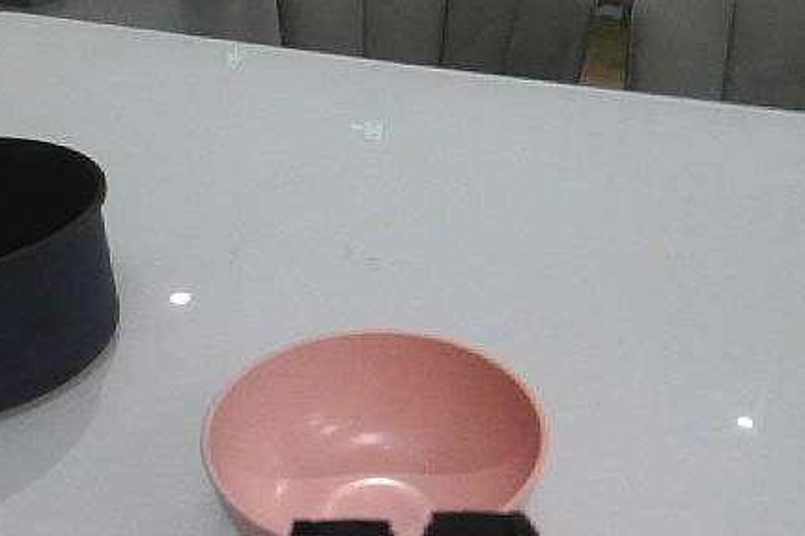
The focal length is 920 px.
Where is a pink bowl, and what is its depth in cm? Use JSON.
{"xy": [396, 426], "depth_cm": 42.2}
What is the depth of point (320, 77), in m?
0.910
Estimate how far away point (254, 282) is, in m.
0.570
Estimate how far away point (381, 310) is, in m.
0.545
